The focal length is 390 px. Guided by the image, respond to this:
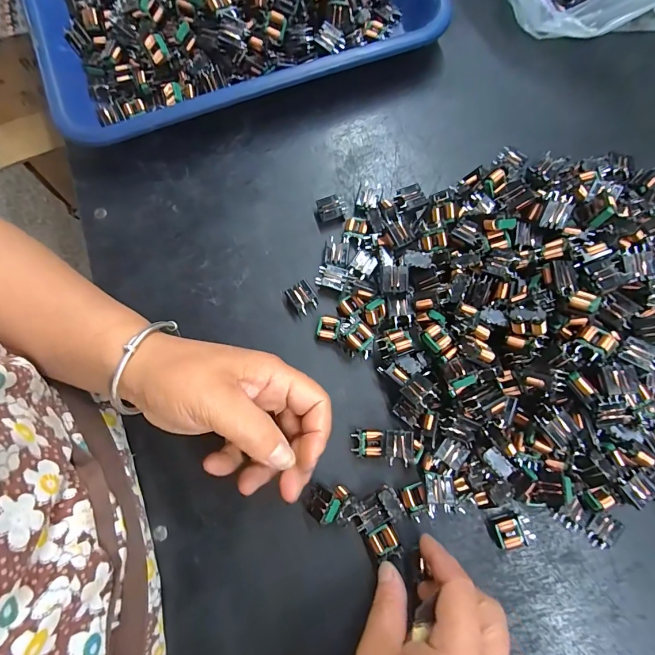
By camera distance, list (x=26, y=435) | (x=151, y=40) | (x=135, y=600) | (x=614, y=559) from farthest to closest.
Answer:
(x=151, y=40) → (x=614, y=559) → (x=135, y=600) → (x=26, y=435)

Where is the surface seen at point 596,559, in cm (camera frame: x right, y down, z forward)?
(18.1, 15.6, 26.2)

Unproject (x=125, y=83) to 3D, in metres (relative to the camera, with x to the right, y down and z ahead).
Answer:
(-0.171, -0.207, 0.329)

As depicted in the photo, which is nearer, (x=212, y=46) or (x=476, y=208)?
(x=476, y=208)

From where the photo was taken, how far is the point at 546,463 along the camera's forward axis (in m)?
0.256

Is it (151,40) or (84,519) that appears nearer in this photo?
(84,519)

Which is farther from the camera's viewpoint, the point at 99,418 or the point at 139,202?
the point at 139,202

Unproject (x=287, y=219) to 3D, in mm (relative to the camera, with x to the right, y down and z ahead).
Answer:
(-33, -89, 321)

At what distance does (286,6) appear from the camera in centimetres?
30.3

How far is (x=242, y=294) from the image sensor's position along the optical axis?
30.7cm

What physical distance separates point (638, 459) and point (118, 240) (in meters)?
0.404

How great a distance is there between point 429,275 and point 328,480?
6.40 inches

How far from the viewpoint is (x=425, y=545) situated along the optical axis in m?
0.243

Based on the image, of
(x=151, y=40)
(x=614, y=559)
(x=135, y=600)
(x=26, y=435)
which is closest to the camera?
(x=26, y=435)

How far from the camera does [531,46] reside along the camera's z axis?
36.4cm

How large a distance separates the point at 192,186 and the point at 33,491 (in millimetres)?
245

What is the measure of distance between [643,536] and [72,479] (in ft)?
1.191

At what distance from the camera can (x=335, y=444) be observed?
0.914 ft

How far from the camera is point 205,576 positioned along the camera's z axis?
0.264m

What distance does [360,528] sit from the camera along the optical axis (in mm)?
260

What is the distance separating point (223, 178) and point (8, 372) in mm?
213

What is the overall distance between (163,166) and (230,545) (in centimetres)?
30.4

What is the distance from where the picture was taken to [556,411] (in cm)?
24.2
